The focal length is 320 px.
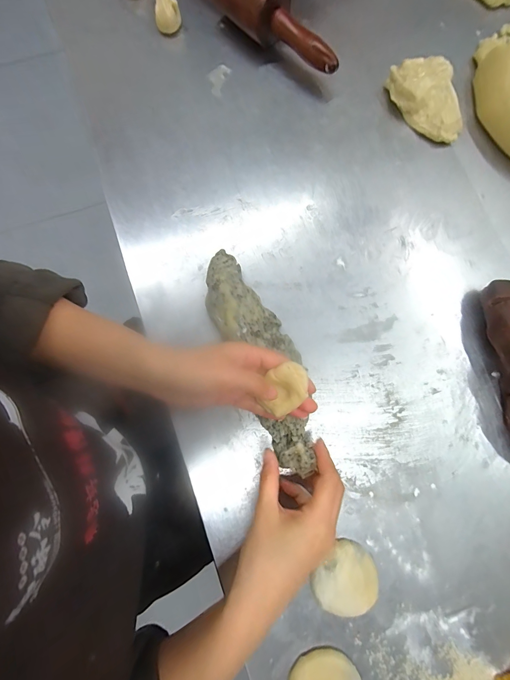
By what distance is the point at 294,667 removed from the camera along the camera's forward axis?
0.31 metres

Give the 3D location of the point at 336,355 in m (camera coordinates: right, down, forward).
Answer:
(0.094, 0.017, 0.363)

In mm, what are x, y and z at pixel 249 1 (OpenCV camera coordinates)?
(-7, -423, 397)

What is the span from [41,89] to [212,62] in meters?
1.36

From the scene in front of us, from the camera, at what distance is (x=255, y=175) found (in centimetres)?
40.4

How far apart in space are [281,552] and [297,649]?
0.15 metres

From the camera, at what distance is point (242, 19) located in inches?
16.44

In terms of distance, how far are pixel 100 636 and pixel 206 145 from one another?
0.49m

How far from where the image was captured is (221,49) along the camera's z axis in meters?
0.44

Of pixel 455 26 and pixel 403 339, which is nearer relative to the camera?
pixel 403 339

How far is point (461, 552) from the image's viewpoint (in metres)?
0.33

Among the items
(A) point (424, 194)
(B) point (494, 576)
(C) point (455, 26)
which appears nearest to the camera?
(B) point (494, 576)

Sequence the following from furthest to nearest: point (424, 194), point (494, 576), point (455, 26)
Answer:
point (455, 26) > point (424, 194) > point (494, 576)

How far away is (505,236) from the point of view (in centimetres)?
38.7

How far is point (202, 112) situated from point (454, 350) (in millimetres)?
433

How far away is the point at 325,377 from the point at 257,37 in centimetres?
46.1

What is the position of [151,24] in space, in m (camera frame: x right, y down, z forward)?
(-0.144, -0.442, 0.444)

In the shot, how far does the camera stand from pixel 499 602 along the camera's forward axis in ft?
1.05

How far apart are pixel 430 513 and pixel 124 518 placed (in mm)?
302

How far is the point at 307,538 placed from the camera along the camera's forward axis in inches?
9.99

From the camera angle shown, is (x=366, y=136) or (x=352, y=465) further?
(x=366, y=136)

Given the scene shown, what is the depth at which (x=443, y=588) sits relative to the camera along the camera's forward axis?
1.052ft

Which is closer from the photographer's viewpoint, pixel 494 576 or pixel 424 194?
pixel 494 576
